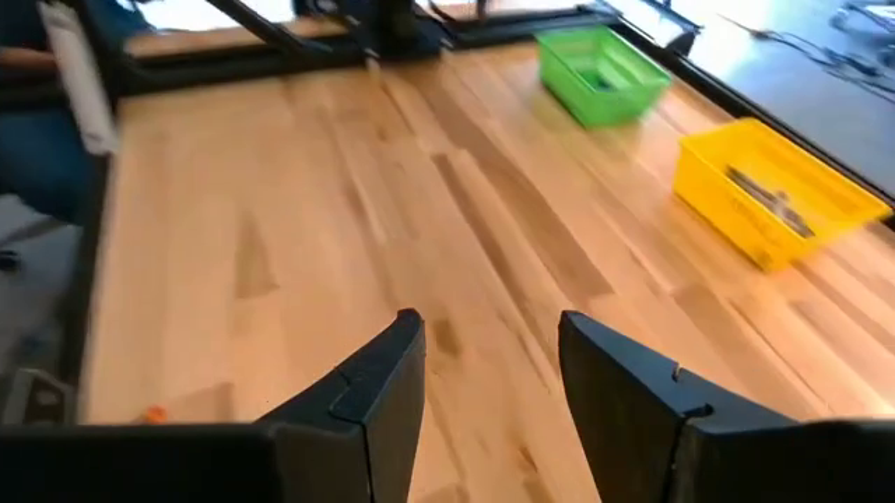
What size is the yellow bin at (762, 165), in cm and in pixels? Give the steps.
Real size ≈ 14.8 cm
Opposite edges: (682, 143), (829, 239)
Apparent size = √((829 - 682)² + (239 - 143)²) = 176 px
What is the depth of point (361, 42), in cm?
62.4
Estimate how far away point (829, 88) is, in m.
2.501
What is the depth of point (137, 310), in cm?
35.3
